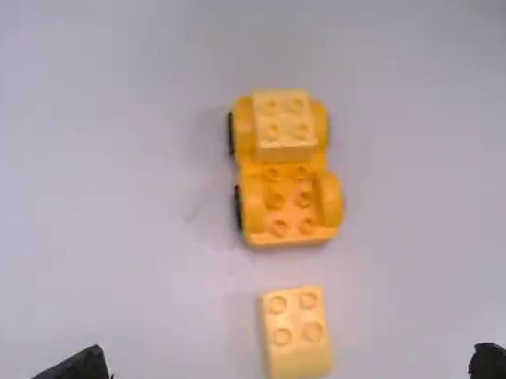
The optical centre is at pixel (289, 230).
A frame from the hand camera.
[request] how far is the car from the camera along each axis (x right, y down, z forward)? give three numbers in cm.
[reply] (-0.1, -1.5, 21.2)
